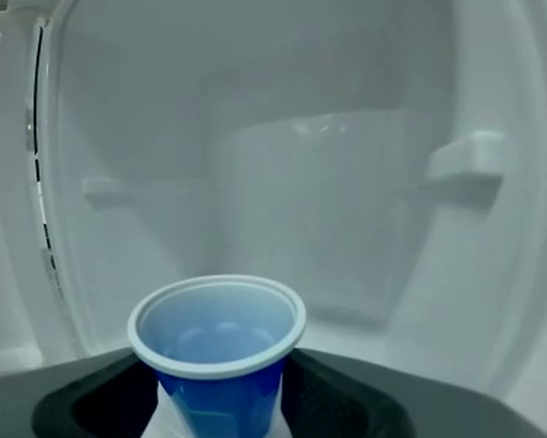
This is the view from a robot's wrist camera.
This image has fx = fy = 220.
Between the small blue cup at (x=220, y=371) and pixel (x=269, y=176), the distance is 0.182m.
Pixel (x=188, y=224) and pixel (x=266, y=114) are 0.137m apart.
Relative to the camera, the small blue cup at (x=220, y=371) sits at a depth of 0.055m.
